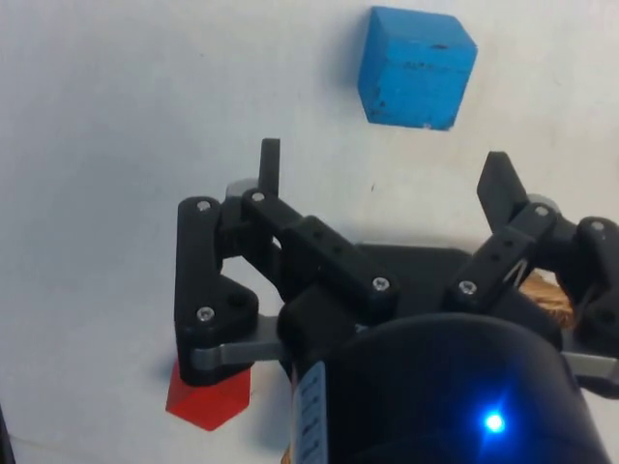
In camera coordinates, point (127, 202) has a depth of 41.7 cm.
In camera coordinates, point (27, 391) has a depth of 53.4 cm.
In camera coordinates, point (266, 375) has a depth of 54.2 cm.
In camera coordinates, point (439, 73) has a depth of 31.9 cm.
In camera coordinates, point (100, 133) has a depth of 38.3 cm.
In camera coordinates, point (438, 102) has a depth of 32.9 cm.
